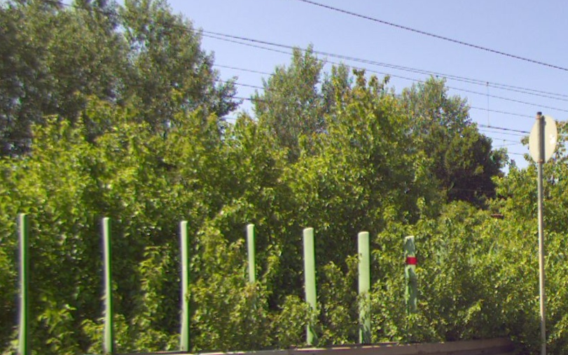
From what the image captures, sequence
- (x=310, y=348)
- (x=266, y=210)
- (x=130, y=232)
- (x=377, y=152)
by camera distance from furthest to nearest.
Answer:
(x=377, y=152) > (x=266, y=210) > (x=130, y=232) > (x=310, y=348)

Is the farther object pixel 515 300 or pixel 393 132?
pixel 393 132

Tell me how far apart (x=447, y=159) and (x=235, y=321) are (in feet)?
133

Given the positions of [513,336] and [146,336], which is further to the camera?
[513,336]

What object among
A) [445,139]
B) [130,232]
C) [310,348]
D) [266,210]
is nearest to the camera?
[310,348]

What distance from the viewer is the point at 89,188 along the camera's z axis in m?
9.04

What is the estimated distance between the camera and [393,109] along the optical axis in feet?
36.8

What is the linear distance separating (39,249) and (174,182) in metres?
1.75

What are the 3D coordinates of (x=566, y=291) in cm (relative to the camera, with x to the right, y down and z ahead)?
(410, 156, 946)

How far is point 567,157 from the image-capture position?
13.8 m

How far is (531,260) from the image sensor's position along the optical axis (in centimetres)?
896

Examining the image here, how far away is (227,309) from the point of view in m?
6.98

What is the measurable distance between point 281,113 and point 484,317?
3506cm

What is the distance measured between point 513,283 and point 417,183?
252 cm

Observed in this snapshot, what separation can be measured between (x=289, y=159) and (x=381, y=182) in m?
1.53

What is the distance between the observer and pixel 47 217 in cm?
947

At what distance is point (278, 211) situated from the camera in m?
10.3

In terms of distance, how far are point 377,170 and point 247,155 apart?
2272mm

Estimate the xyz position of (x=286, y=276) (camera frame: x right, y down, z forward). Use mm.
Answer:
(39, 1278, 9493)

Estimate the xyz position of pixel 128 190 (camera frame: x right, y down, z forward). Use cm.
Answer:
(-198, 19, 986)

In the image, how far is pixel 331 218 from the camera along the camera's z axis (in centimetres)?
1033

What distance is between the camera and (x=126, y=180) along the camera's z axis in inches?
402

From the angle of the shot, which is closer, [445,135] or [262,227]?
[262,227]
